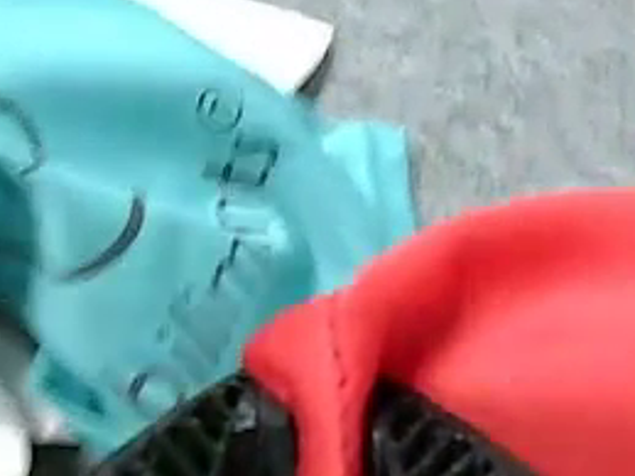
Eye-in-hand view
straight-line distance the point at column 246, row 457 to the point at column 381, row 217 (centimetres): 20
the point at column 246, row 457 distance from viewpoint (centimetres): 12
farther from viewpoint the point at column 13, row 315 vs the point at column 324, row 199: point at column 324, row 199
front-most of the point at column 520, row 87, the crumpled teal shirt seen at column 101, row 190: crumpled teal shirt seen at column 101, row 190
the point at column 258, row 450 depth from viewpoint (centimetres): 12
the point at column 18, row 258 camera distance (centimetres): 25
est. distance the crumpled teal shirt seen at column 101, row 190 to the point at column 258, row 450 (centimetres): 14
